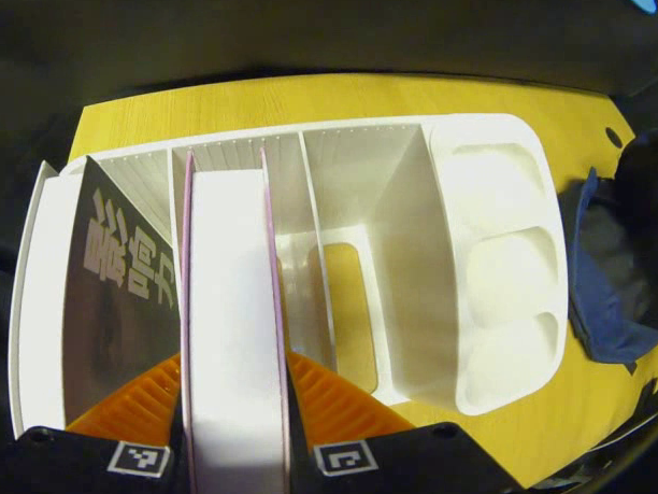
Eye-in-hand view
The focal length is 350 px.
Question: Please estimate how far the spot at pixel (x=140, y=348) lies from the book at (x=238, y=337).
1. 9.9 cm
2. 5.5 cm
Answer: 1. 9.9 cm

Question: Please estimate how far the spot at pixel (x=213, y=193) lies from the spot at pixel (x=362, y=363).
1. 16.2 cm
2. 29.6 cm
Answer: 2. 29.6 cm

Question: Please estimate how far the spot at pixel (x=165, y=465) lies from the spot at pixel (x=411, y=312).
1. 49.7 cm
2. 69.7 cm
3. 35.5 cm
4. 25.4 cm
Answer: 4. 25.4 cm

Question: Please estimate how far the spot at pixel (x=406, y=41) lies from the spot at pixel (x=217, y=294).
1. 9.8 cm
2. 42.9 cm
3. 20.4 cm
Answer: 2. 42.9 cm

